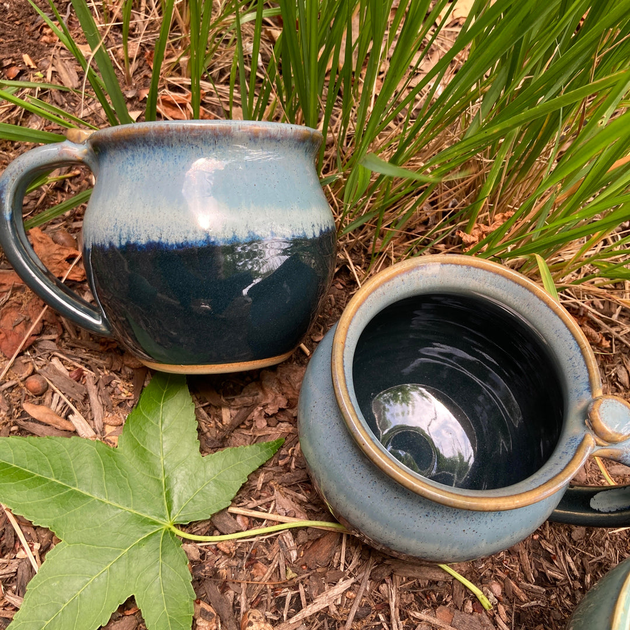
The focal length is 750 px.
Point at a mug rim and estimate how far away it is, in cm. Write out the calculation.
Location: (393, 464)
Edges: (353, 296), (556, 492)
Size in pixels = √((556 - 353)² + (492 - 296)²) = 282 px
Real size ≈ 9.2 cm
Distance = focal length · real size / size in pixels = 750 · 9.2 / 282 = 24.5 cm
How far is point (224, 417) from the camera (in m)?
0.34
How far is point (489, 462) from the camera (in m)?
0.33
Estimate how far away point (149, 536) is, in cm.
28.4
